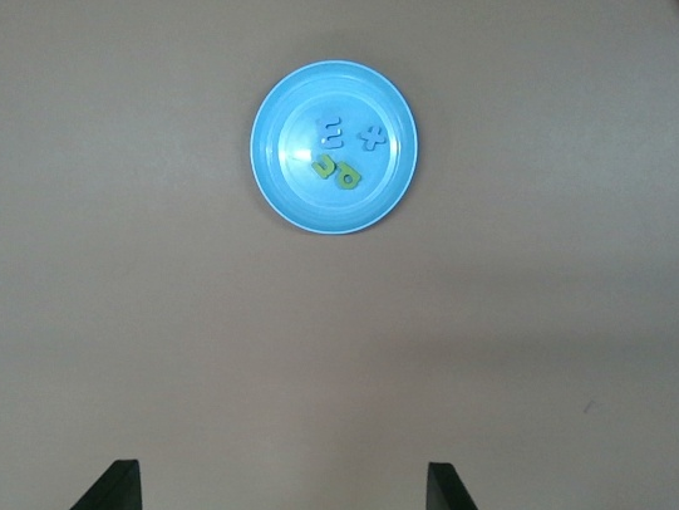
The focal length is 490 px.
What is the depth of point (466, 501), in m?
0.124
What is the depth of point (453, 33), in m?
0.565
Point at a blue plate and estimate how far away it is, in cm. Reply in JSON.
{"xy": [333, 135], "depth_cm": 59.3}
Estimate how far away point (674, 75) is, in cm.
56.0
